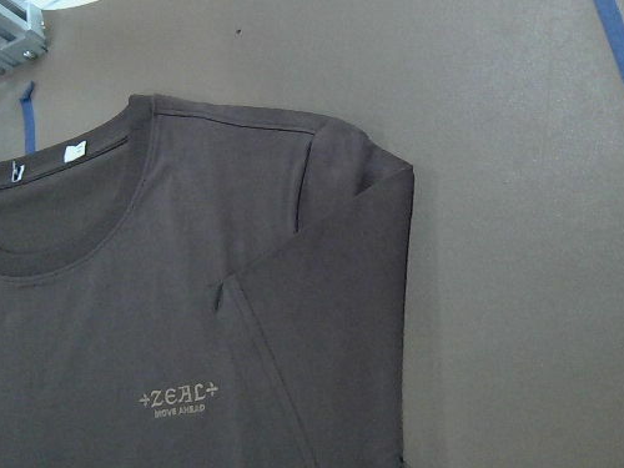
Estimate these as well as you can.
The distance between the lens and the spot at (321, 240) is 33.3 cm.
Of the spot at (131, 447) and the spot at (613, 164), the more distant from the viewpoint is the spot at (131, 447).
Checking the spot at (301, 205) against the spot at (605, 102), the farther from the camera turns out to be the spot at (301, 205).
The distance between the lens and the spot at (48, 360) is 39.3 cm.
